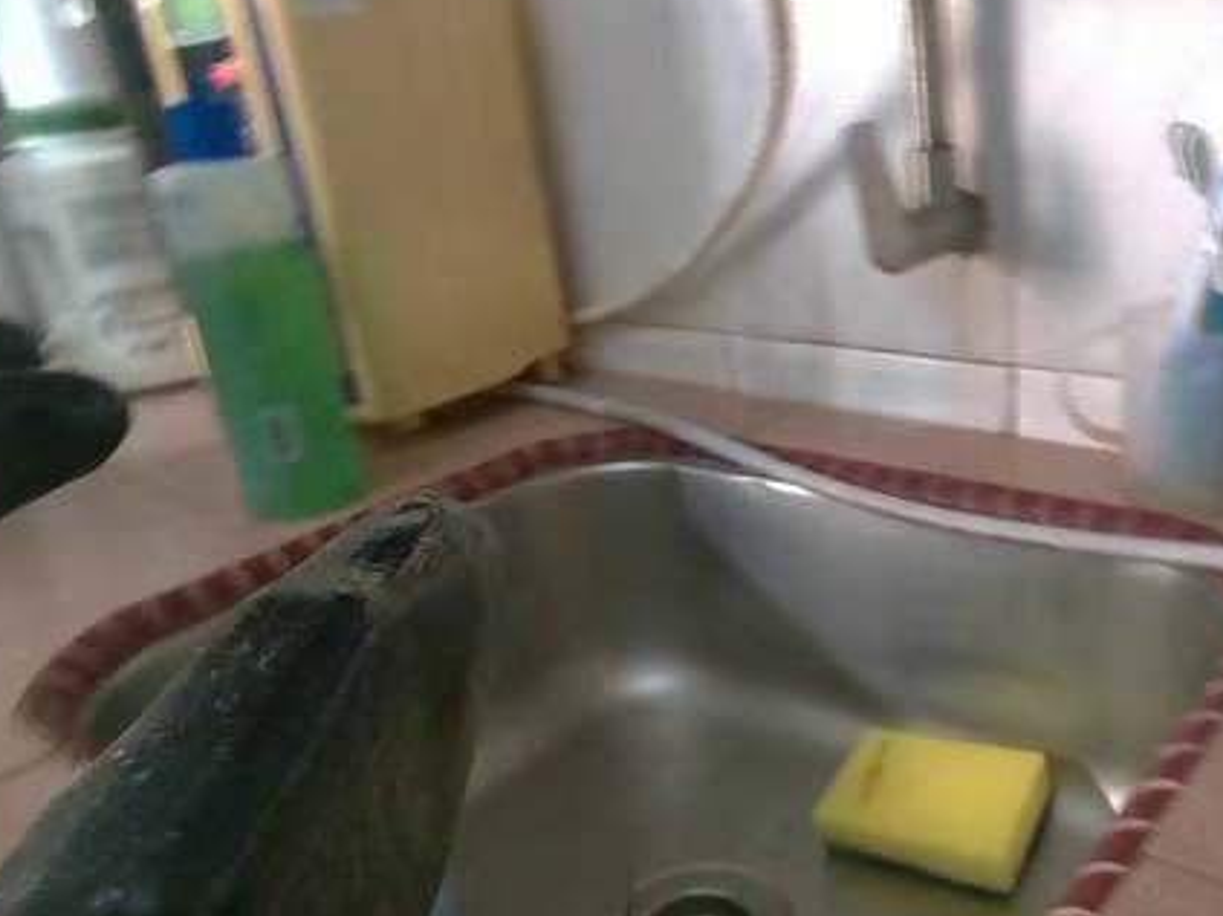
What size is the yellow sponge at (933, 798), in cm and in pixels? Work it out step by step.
Real size ≈ 9.5 cm
Opposite edges: (843, 770), (1033, 829)
Size in pixels = √((1033 − 843)² + (829 − 770)²) = 199 px
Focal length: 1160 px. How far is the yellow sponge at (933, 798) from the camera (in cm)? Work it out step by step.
Distance = focal length × real size ÷ size in pixels = 1160 × 9.5 ÷ 199 = 55.4 cm
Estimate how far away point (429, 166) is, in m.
0.647
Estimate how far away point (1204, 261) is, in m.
0.439
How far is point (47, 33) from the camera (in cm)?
75.9
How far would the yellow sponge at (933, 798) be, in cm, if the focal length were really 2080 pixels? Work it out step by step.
Distance = focal length × real size ÷ size in pixels = 2080 × 9.5 ÷ 199 = 99.3 cm
